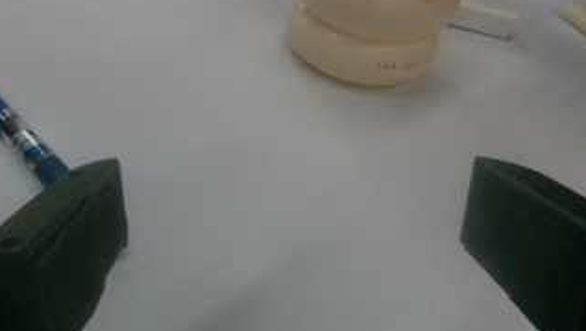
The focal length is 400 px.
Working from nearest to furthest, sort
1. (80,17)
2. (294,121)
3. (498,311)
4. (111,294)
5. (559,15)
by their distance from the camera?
(111,294)
(498,311)
(294,121)
(80,17)
(559,15)

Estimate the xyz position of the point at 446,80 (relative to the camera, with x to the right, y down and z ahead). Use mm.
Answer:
(106, -59, 287)

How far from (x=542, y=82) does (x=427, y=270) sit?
21.2 cm

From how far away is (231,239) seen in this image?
0.17m

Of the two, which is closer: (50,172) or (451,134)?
(50,172)

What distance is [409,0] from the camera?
8.56 inches

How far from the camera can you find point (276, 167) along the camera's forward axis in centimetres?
19.9

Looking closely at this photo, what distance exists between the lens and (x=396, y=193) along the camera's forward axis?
202 millimetres

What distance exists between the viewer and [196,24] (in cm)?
28.1

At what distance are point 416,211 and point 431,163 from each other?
38mm

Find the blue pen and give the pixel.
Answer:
[10, 128]

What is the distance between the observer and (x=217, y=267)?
15.7 cm

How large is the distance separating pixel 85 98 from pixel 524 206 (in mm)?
205

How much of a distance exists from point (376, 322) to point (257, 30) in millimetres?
215

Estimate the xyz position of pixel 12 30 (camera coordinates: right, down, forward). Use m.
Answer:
(-0.181, -0.087, 0.238)

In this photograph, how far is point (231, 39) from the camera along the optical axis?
0.901ft

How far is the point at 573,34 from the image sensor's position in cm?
38.3

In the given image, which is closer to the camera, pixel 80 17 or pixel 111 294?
pixel 111 294
